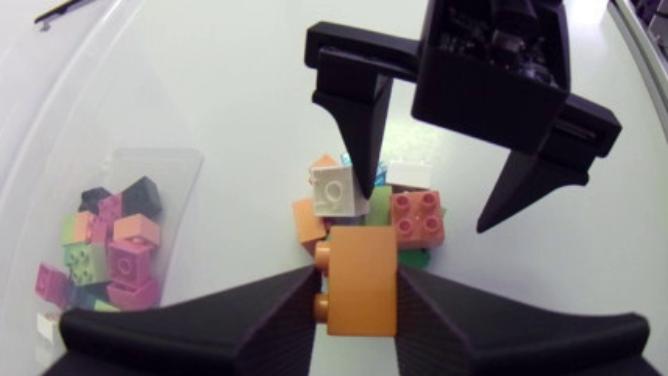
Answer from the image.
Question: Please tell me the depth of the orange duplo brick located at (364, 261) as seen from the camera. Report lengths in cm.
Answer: approximately 10.0 cm

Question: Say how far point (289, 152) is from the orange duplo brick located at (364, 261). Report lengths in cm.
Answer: approximately 21.9 cm

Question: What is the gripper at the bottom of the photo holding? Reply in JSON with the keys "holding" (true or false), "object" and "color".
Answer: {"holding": true, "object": "toy brick", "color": "orange"}

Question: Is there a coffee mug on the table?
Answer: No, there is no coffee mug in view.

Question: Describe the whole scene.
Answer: A wrist or gripper camera looks down on a pale, glossy surface with a pile of colorful toy bricks in the middle. On the left, more bricks in pink, green, black and other colors sit in or on a clear, see-through container. Black gripper jaws reach in from the bottom, and another black two-fingered gripper appears at the top.

